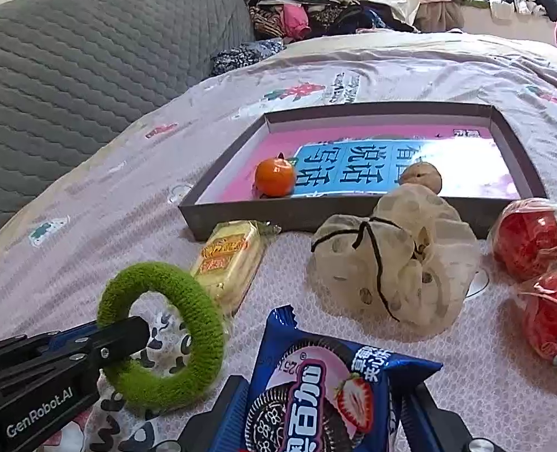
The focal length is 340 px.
Find the blue cookie packet. Give the pixel, then the depth in metres. Answer null if you can't see it. Answer: (324, 423), 0.086 m
Pixel (503, 171) vs pixel (533, 276): is the first one farther from the camera? Write 1 for yes and 0 for no. Answer: 1
